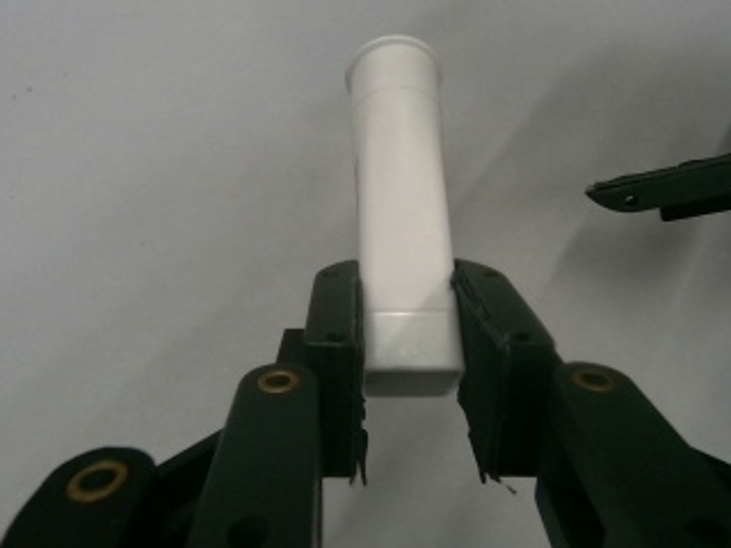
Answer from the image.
(1) Are the camera and pixel x=665, y=259 separated by more than 0.11m?
Solution: Yes.
(2) distance from camera to the tube seen at x=396, y=172, in meters? No need to be exact.
Solution: About 0.10m.
(3) What depth would a depth sensor at the camera report for pixel x=649, y=389, in meters? No need to be exact.
Solution: About 0.15m.
